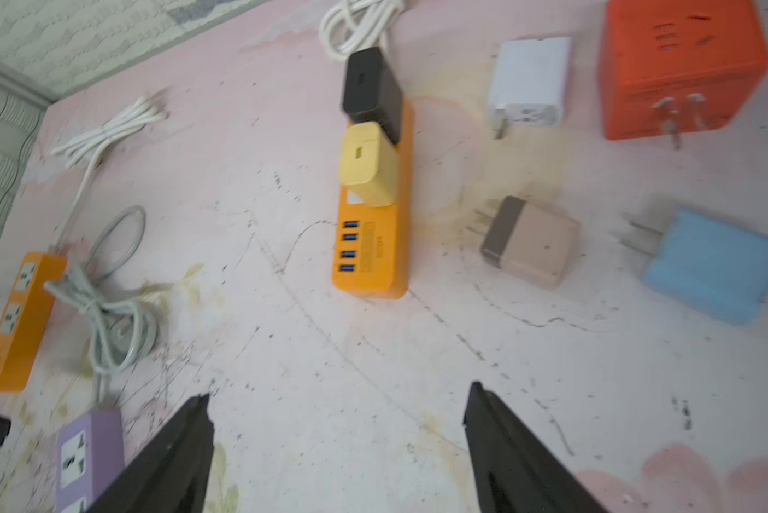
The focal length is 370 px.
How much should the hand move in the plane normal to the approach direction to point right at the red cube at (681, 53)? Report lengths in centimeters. 17.7cm to the right; 6.9cm up
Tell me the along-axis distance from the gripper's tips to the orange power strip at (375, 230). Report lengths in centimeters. Roughly 17.2cm
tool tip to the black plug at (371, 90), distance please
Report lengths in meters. Roughly 0.198m
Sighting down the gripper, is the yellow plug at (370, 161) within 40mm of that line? Yes
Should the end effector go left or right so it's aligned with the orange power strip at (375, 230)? Right
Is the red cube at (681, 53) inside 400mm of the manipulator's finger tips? Yes
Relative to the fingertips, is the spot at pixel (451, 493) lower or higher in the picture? Lower
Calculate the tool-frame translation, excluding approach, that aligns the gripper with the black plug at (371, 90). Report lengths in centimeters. 2.2cm to the right; 4.2cm up
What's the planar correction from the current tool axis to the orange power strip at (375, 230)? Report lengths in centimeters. 2.7cm to the right; 4.7cm down
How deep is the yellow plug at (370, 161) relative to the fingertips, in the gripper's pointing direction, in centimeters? Roughly 16.4cm
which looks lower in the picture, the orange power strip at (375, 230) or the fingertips The fingertips
